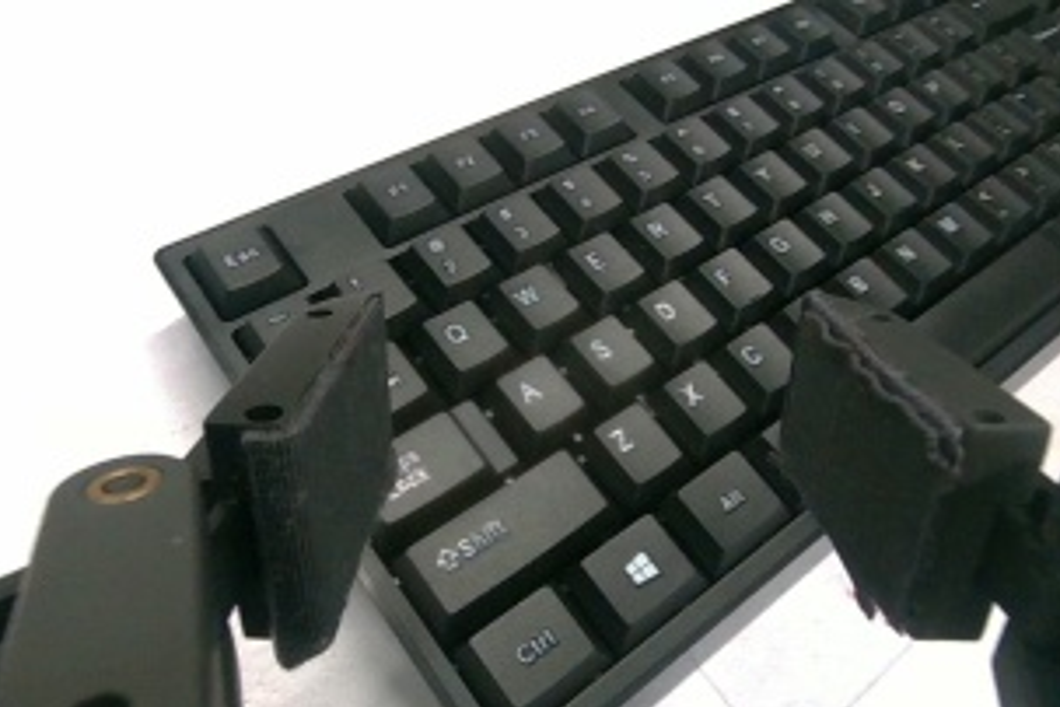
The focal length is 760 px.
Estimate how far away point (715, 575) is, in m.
0.142
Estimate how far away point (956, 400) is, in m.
0.081
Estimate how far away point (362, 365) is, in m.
0.098
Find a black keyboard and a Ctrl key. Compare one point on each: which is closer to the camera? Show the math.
Black keyboard: pixel (928, 159), depth ≈ 20.3 cm
Ctrl key: pixel (530, 659), depth ≈ 12.6 cm
Depths: 12.6 < 20.3
Closer: Ctrl key
